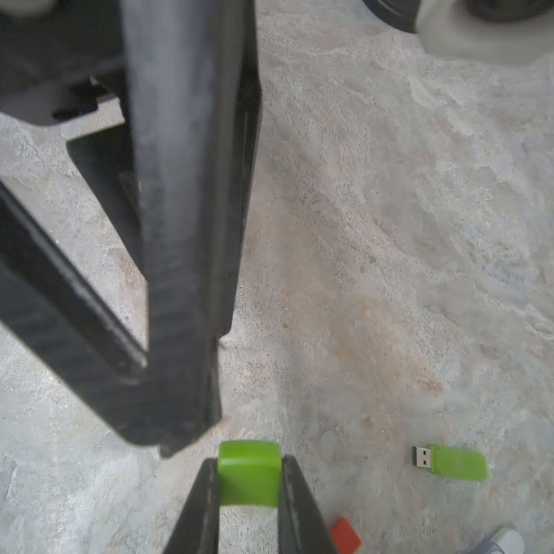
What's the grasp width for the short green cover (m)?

0.017 metres

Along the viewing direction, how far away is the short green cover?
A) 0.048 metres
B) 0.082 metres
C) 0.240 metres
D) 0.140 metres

B) 0.082 metres

